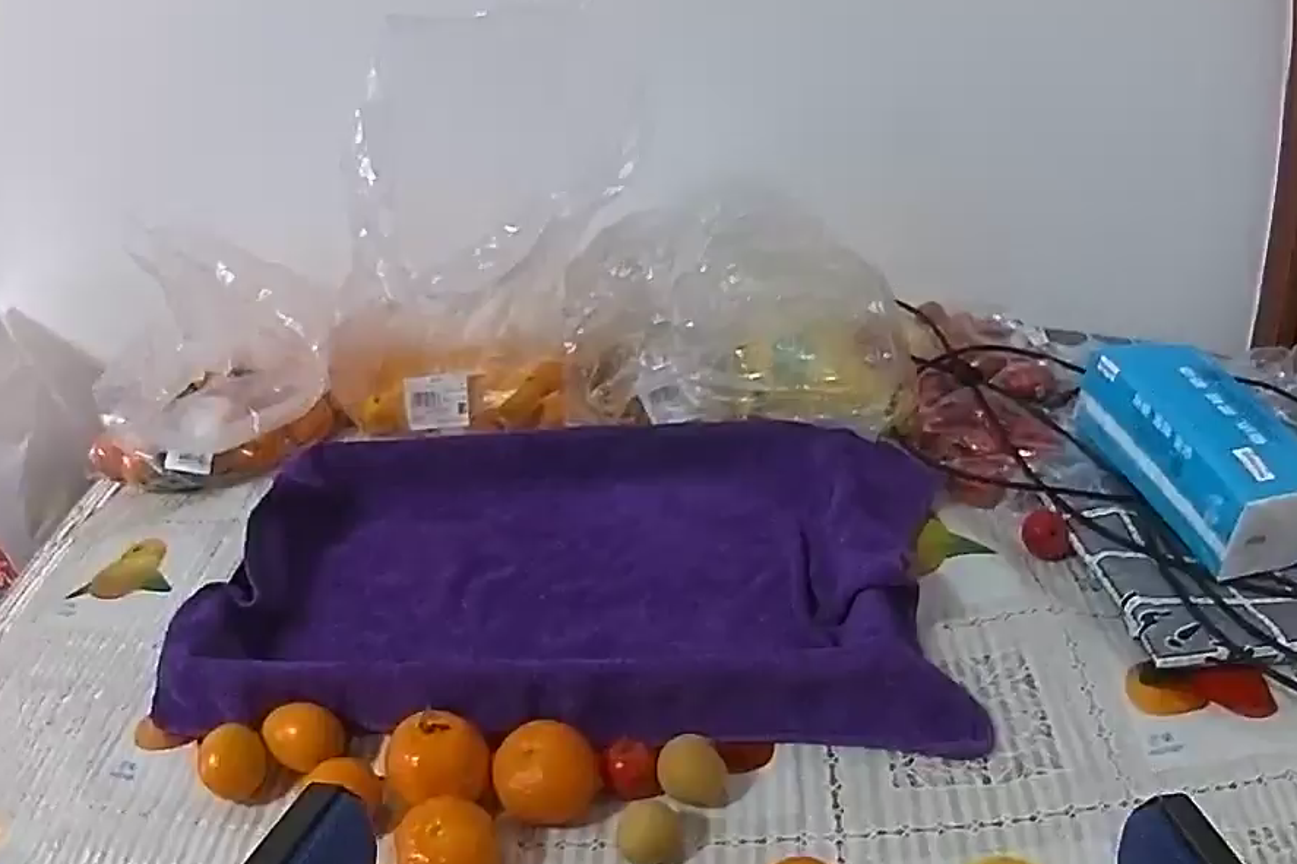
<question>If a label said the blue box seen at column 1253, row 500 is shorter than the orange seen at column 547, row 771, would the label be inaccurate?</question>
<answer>Yes</answer>
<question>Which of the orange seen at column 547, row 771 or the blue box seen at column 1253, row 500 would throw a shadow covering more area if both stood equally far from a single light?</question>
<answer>The blue box</answer>
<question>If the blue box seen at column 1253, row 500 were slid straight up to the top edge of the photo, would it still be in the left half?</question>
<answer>No</answer>
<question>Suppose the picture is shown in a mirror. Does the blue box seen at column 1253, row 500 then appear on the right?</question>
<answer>No</answer>
